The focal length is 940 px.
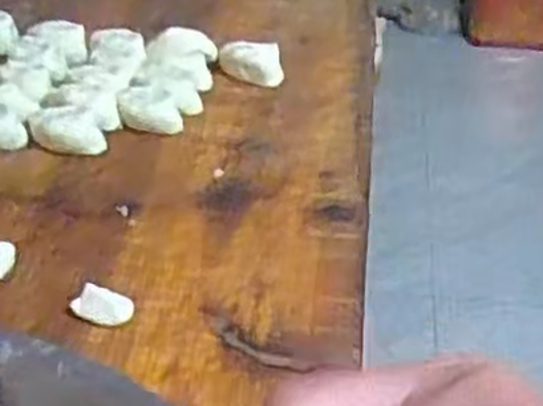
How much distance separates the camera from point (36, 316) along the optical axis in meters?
0.469

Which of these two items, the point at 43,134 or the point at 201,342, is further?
the point at 43,134

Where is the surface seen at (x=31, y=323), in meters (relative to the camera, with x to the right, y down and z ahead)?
(-0.118, 0.059, 0.467)

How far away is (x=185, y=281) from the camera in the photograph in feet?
1.647

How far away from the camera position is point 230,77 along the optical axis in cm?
70.0

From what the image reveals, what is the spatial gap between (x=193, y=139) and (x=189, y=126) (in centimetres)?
2.1

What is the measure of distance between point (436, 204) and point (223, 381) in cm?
159.2

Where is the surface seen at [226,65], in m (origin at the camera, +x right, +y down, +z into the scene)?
(-0.034, -0.103, 0.705)

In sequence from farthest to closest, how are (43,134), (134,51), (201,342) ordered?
(134,51), (43,134), (201,342)

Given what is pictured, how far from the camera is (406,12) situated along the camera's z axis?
8.474 ft

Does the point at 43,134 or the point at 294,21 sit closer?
the point at 43,134

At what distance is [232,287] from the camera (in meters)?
0.500

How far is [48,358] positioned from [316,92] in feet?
1.341

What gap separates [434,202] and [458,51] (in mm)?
745

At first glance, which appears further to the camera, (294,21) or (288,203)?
(294,21)

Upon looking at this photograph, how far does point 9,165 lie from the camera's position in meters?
0.593

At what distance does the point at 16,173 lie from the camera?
585 millimetres

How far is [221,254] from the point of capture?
525 millimetres

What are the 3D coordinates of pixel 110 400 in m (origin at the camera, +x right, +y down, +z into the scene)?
(-0.054, 0.066, 0.319)

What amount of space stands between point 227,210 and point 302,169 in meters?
0.067

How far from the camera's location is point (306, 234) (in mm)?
541

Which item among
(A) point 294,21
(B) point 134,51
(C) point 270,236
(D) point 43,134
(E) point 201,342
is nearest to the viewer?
(E) point 201,342

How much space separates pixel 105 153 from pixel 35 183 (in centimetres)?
5.2
